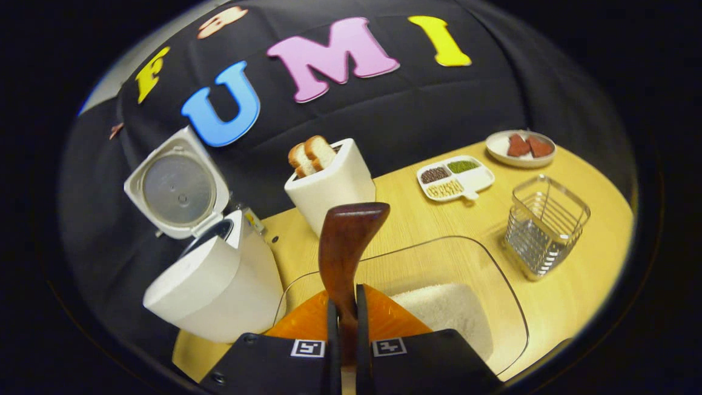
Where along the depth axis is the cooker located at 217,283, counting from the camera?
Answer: 0.160 meters
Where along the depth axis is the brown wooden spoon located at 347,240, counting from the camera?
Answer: 0.090 meters
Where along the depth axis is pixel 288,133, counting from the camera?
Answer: 0.589 meters
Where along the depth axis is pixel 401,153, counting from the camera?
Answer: 0.624 meters
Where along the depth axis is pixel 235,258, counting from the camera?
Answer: 0.198 meters
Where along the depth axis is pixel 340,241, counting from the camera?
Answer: 0.090 meters
